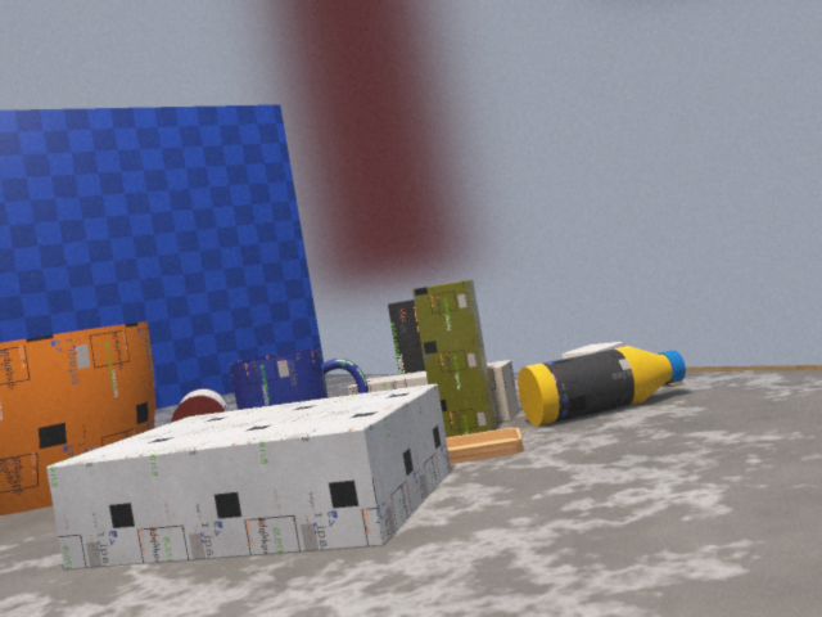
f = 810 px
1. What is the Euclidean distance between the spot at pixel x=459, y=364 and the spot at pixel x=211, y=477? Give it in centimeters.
30
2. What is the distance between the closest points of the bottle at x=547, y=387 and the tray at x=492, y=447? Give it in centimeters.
4
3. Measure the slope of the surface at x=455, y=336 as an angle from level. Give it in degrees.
90
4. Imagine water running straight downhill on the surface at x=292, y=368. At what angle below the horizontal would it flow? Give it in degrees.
90
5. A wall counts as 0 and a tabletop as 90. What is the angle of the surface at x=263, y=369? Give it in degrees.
0
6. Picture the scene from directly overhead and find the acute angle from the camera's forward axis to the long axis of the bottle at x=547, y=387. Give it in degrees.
75
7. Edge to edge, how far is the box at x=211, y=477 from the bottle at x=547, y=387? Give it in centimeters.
13
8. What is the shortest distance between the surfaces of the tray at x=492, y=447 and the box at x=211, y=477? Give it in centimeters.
2
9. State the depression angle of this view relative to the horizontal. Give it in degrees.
1
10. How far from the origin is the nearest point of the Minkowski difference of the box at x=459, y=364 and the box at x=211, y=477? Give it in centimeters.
12
